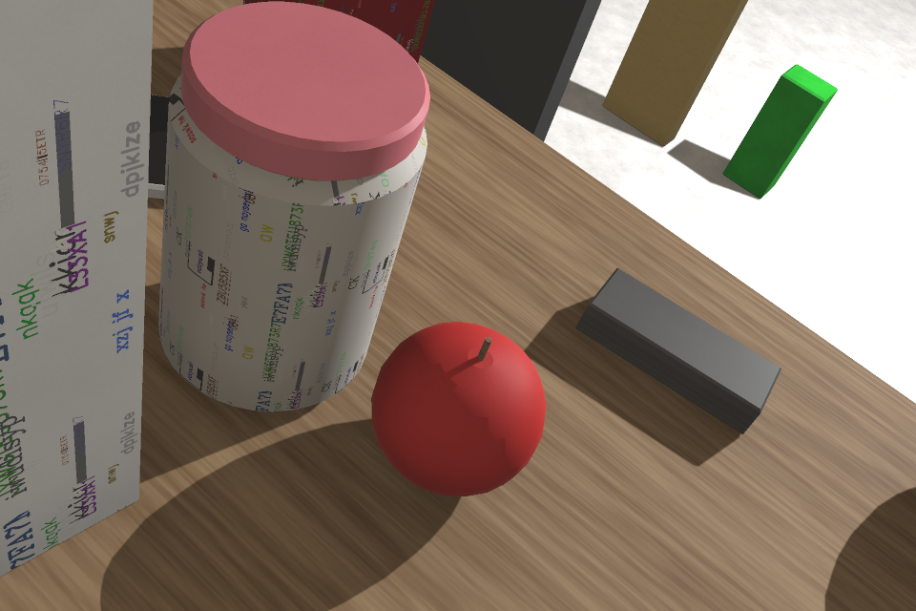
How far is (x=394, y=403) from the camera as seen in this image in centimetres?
32.1

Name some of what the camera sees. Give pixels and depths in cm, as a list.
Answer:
- block (679,350): 41.3 cm

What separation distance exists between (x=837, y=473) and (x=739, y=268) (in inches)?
55.74

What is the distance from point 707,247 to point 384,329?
1.488 meters

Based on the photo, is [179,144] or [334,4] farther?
[334,4]

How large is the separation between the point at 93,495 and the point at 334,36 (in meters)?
0.167

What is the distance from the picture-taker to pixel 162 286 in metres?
0.338

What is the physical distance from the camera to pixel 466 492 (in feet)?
1.077

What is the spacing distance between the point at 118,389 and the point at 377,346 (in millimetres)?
143

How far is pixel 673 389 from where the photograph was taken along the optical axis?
41.9cm

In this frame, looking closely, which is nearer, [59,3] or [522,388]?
[59,3]

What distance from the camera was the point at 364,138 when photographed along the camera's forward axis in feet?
0.888

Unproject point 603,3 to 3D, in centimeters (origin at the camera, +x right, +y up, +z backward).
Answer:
(37.4, 77.5, -237.7)

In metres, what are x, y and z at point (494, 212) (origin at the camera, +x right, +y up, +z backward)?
(0.019, 0.048, -0.474)

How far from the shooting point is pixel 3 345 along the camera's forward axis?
0.220 metres

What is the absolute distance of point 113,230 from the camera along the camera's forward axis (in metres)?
0.220

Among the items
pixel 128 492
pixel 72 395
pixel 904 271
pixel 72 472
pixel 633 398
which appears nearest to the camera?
pixel 72 395

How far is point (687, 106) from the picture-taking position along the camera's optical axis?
192.6 cm
